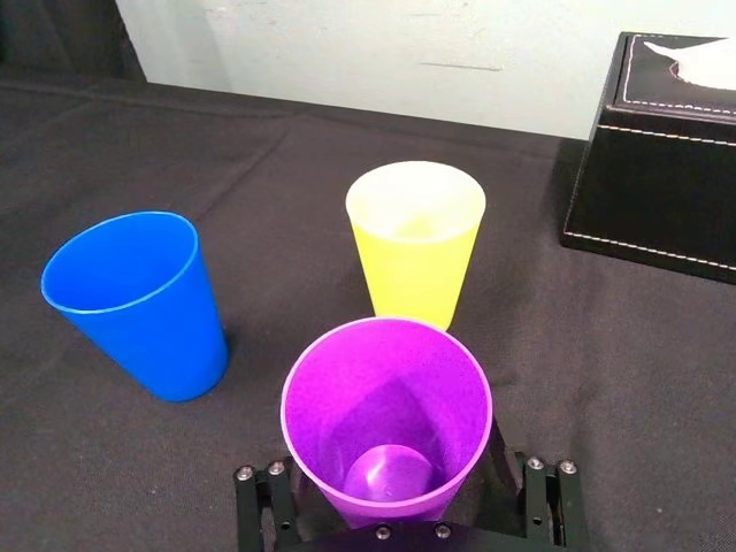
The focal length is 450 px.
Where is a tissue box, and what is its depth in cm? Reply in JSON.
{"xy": [667, 151], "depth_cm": 23.3}
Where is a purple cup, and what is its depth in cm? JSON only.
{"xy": [388, 427], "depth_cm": 19.8}
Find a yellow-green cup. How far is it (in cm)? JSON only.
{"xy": [414, 242], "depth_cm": 18.6}
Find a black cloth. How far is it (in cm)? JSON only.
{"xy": [116, 461], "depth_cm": 21.3}
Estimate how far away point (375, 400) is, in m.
0.185
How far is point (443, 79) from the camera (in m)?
0.669
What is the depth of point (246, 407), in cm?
23.0
